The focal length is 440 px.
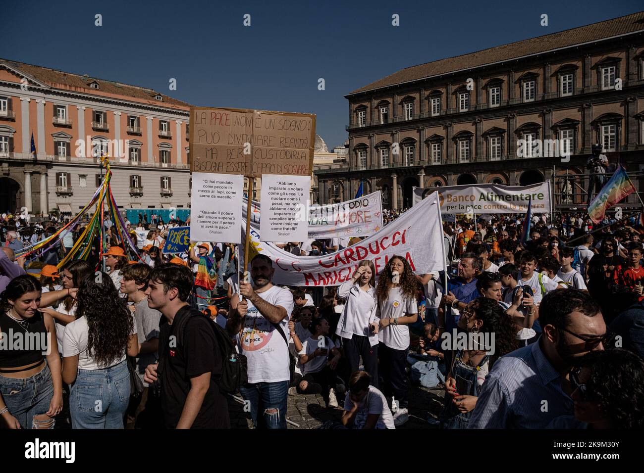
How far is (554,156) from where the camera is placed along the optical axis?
42.4 meters

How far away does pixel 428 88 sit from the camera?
52.0m

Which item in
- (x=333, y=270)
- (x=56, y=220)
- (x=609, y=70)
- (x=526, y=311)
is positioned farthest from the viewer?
(x=609, y=70)

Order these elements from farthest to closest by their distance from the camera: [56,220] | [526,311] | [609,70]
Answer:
[609,70] → [56,220] → [526,311]

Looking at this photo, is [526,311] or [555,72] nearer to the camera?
[526,311]

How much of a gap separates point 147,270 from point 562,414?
354 centimetres

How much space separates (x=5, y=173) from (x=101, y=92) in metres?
12.1

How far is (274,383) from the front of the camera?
3.55 meters

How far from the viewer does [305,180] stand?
167 inches

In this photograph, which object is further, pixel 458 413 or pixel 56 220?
pixel 56 220

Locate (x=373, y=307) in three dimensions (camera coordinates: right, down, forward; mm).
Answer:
(573, 800, 4969)

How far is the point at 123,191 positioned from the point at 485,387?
173 feet

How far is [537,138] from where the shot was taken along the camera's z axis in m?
45.4

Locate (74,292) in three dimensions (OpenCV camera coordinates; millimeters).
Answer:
(-2317, 522, 4164)

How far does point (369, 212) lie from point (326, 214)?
969mm

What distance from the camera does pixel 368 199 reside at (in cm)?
948

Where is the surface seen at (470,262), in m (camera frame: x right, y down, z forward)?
(1.83, 0.33, 5.46)

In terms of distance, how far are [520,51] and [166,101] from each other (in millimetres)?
40246

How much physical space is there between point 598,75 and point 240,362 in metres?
49.1

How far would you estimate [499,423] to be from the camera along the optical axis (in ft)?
7.27

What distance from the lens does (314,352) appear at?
5.82m

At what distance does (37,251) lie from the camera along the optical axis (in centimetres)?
1020

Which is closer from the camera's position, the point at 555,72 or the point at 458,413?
the point at 458,413
